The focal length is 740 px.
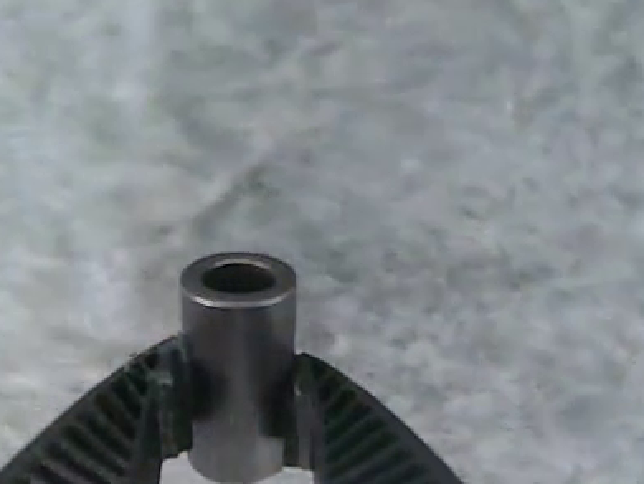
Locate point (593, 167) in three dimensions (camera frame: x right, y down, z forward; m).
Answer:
(0.048, -0.013, 0.136)

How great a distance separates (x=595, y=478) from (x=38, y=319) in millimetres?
113

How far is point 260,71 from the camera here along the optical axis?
0.13 meters

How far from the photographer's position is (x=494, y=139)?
0.438 feet

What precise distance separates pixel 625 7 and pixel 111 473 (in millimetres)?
110

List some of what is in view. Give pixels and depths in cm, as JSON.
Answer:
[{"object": "grey table", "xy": [486, 53], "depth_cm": 13.0}, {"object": "sleeve", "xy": [238, 326], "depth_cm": 11.2}]

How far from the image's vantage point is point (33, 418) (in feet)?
0.46

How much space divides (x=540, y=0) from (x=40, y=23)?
85 mm

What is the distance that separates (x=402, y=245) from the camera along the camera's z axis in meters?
0.14

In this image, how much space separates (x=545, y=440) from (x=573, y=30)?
77mm

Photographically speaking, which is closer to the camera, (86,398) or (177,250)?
(86,398)

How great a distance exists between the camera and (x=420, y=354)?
0.14 meters

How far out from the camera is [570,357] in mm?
144

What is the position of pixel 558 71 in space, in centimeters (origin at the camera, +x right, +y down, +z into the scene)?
(4.1, -2.9, 13.1)

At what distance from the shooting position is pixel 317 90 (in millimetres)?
130

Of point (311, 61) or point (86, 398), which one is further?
point (311, 61)

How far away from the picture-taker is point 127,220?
0.13m
